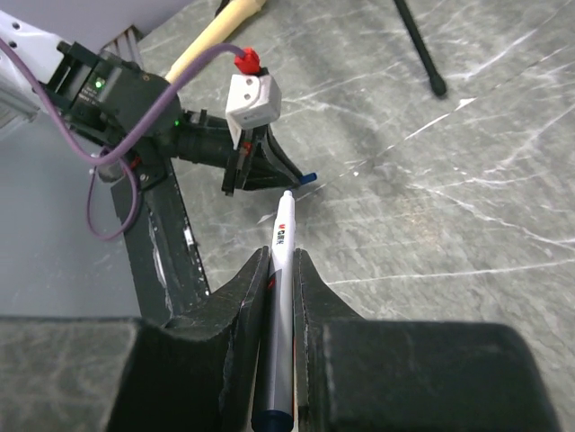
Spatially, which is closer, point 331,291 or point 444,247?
point 331,291

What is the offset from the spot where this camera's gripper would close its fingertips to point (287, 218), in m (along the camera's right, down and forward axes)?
(0.002, -0.017, 0.014)

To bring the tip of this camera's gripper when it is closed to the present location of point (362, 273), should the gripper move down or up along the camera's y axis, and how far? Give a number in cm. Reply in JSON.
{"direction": "down", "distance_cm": 5.3}

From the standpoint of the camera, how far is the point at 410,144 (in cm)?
45.4

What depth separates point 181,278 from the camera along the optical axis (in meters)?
0.519

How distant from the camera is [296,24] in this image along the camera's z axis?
0.583 metres

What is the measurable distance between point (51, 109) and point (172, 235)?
262 millimetres

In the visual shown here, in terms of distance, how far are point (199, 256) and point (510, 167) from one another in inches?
16.73

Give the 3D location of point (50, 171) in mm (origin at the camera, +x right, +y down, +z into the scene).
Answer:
(-490, -86, 704)

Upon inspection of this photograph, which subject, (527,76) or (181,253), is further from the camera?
(181,253)

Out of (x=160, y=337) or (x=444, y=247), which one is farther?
(x=444, y=247)

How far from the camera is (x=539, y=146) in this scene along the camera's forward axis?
1.306 feet

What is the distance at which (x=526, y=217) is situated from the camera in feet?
1.255

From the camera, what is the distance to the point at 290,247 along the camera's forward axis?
144 millimetres

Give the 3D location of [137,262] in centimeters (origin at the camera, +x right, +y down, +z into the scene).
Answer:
(-24.7, 7.6, 55.5)

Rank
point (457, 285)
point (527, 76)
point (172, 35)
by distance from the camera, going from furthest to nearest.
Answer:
1. point (172, 35)
2. point (527, 76)
3. point (457, 285)

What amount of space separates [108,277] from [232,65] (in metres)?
0.412

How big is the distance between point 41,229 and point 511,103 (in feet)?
2.612

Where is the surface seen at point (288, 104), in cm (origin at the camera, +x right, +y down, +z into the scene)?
(-0.8, -16.7, 54.1)

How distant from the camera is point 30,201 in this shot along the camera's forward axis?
2.298 ft

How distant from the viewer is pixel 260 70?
335 millimetres

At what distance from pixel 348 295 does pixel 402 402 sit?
41.1cm

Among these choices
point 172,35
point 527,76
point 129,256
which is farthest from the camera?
point 172,35

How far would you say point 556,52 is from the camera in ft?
1.380

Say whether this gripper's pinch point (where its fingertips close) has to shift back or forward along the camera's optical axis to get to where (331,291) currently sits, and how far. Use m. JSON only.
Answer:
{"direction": "back", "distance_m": 0.049}

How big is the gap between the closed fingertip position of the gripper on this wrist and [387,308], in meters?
0.296

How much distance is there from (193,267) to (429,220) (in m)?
0.331
